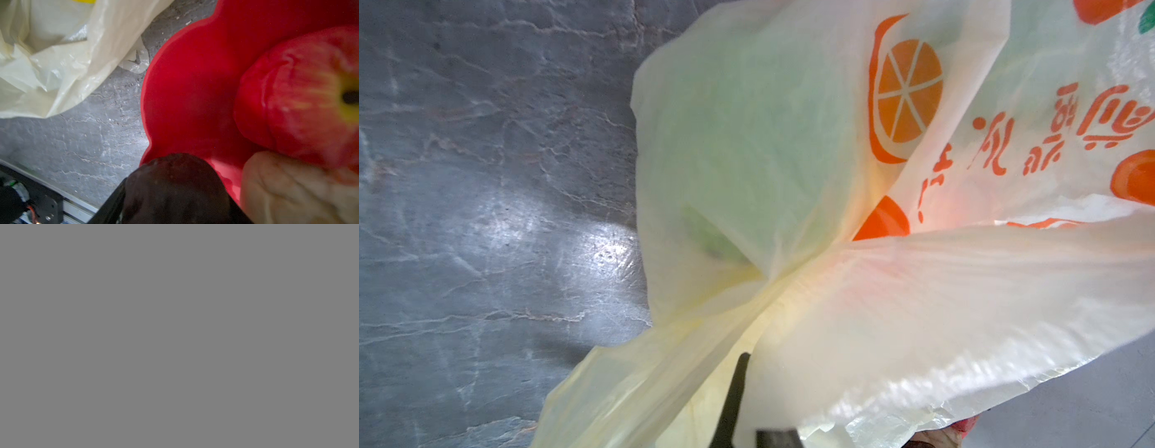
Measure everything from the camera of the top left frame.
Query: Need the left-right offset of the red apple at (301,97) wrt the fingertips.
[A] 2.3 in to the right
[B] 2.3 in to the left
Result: [A] 2.3 in to the right
